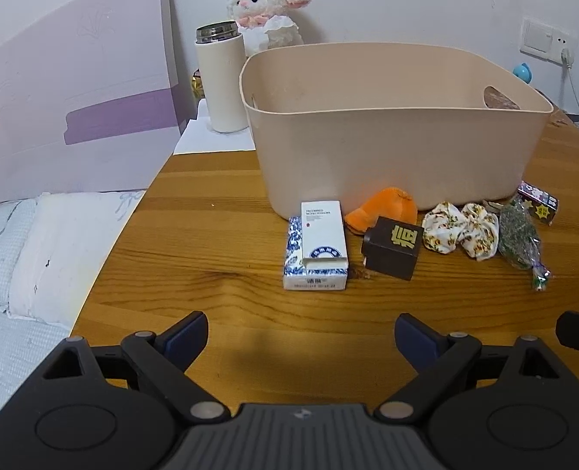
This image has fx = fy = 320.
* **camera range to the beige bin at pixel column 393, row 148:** 22.4 cm
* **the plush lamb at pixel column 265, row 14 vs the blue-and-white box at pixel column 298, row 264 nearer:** The blue-and-white box
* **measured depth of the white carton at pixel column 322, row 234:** 23.6 cm
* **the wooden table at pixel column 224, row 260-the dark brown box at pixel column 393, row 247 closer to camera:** The dark brown box
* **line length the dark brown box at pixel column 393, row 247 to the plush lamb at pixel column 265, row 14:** 49.4 cm
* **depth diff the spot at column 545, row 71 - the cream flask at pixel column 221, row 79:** 14.4 cm
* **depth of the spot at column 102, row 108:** 65.0 cm
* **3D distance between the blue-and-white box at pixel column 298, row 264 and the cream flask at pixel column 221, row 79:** 28.1 cm
